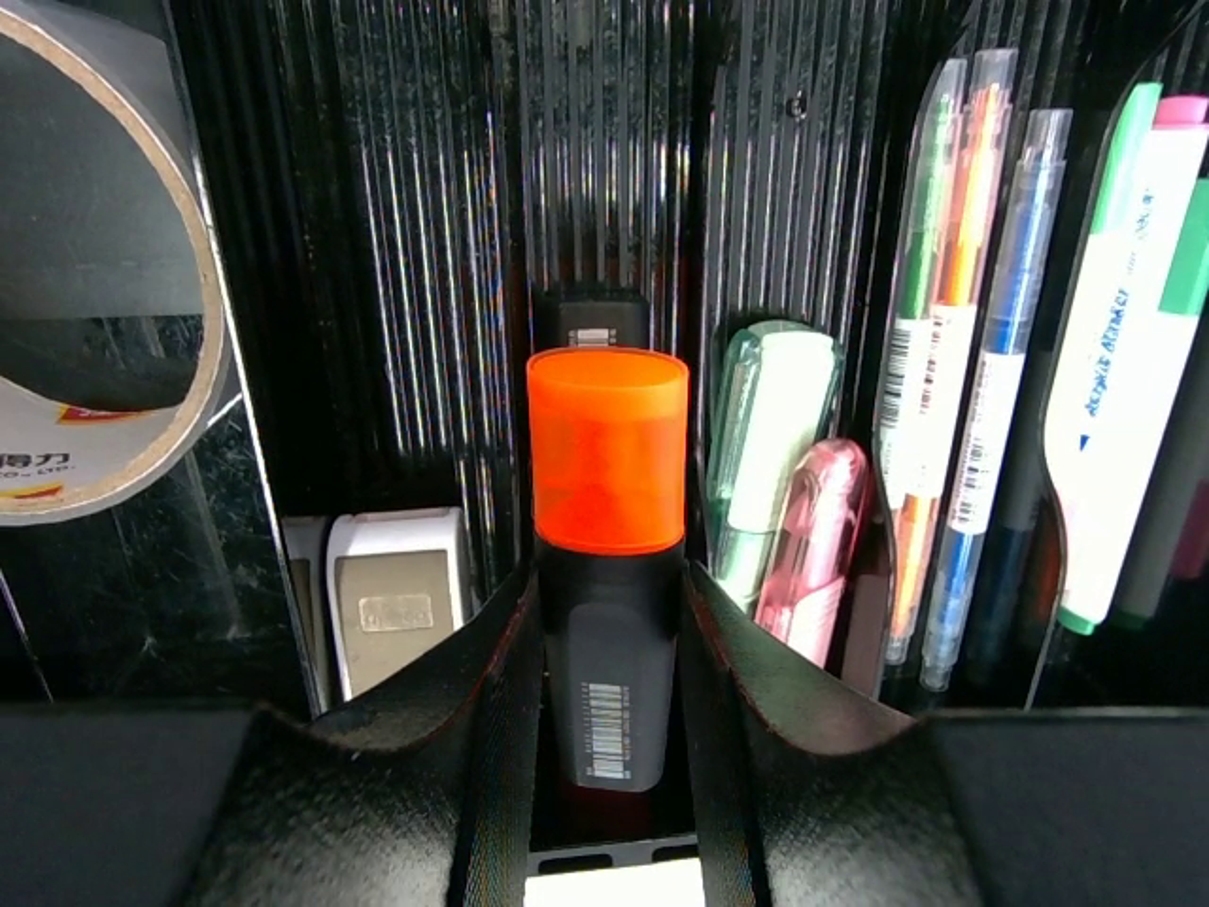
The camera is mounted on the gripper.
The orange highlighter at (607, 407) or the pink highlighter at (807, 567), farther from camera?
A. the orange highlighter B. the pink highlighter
B

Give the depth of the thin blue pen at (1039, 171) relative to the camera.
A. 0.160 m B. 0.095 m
A

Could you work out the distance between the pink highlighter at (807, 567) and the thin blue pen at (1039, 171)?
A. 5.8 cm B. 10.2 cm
B

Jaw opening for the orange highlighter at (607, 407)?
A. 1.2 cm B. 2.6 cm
B

